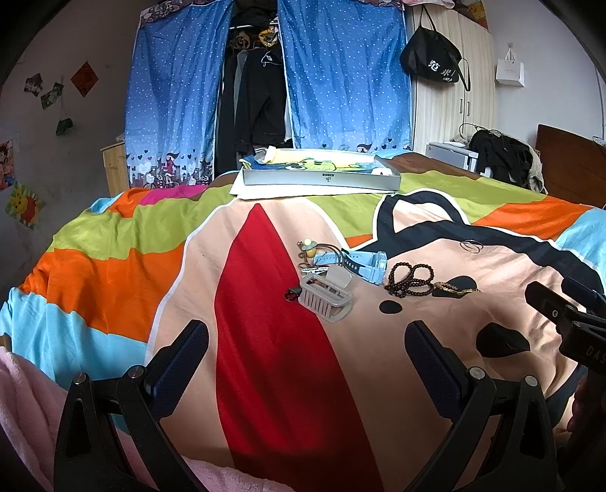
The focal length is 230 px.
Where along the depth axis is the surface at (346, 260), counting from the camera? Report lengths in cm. approximately 34.7 cm
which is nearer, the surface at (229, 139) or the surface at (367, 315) the surface at (367, 315)
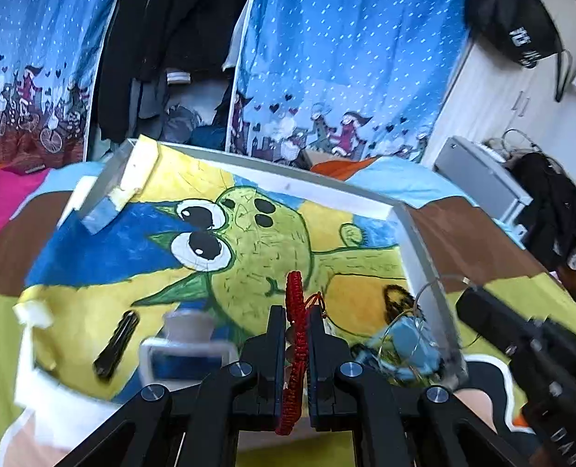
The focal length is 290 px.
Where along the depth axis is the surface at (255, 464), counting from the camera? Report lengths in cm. approximately 14.7 cm
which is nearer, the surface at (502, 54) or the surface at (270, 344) the surface at (270, 344)
